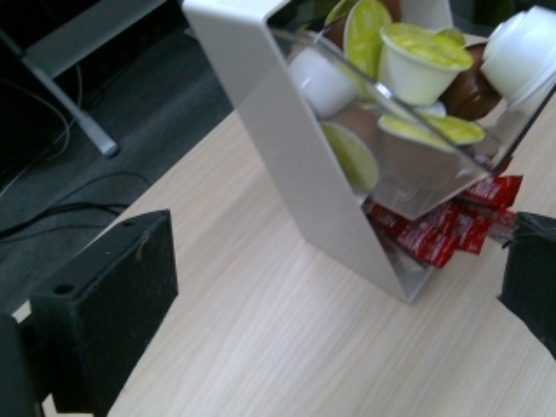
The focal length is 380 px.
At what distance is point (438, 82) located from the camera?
196 millimetres

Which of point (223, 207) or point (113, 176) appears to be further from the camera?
point (113, 176)

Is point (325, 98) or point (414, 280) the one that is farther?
point (414, 280)

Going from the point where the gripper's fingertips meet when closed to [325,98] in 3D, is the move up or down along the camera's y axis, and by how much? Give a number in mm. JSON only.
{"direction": "up", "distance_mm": 68}

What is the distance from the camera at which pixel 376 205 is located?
0.279 metres

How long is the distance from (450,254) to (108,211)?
1.414 m

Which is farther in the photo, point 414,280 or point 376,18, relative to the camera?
point 414,280

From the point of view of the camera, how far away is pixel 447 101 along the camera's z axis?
226 mm

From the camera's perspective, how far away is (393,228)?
10.52 inches

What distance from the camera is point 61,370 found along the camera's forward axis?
0.213 feet

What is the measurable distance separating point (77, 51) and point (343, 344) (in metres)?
1.868

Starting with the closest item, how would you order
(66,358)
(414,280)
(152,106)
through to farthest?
(66,358)
(414,280)
(152,106)

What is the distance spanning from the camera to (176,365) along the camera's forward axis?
359 mm

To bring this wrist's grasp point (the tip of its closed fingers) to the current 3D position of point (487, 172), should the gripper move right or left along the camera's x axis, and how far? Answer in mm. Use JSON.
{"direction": "right", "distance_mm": 64}

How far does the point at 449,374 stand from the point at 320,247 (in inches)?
6.07

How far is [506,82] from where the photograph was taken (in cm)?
19.1

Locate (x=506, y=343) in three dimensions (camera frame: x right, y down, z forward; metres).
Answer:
(0.177, 0.105, 0.279)

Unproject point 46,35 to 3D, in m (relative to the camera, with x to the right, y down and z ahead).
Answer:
(-0.996, -0.746, 1.682)

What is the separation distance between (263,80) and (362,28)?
0.065 metres

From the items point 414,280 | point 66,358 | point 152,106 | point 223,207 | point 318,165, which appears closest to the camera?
point 66,358

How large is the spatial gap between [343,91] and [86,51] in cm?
188.4

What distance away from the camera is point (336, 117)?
209mm

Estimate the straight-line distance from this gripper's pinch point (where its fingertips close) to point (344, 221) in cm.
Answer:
16.5

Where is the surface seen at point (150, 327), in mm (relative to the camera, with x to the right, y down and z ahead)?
(-28, 26, 85)

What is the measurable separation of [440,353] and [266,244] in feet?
0.644

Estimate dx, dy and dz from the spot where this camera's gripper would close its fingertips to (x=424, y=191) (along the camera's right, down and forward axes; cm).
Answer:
(5.8, -1.5, 8.1)

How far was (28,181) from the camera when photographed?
172.2 centimetres
